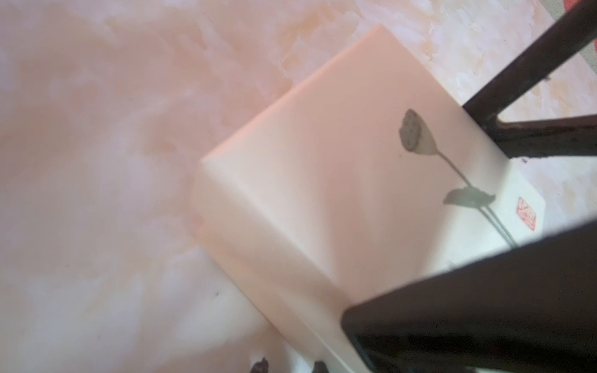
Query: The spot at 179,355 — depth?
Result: 9.1 cm.
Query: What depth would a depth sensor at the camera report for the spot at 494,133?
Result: 10.0 cm.
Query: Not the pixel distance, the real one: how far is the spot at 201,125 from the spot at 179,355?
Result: 8.2 cm.
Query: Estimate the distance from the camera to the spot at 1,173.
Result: 8.9 cm.
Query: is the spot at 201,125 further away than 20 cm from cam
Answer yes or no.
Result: No.
